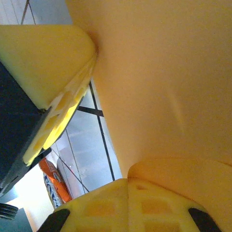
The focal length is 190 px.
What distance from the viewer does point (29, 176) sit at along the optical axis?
2.120 ft

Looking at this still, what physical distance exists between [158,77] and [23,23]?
238 millimetres

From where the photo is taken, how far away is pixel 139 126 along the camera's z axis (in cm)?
8.4

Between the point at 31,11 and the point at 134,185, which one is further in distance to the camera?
the point at 31,11

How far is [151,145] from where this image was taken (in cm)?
8.0

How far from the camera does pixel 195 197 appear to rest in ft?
0.216

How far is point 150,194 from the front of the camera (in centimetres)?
7.2

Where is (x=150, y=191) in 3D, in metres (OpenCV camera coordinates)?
(0.014, 0.030, 0.074)

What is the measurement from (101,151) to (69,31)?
8.2 cm

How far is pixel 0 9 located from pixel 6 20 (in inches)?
1.94

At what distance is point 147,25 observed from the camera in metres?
0.061

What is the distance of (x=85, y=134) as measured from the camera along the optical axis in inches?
6.12

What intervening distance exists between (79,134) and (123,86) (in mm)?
99

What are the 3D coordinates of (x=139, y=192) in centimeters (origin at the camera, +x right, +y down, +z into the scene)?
(0.9, 3.0, 7.4)

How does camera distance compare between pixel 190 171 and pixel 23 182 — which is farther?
pixel 23 182

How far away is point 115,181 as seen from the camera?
0.085 m
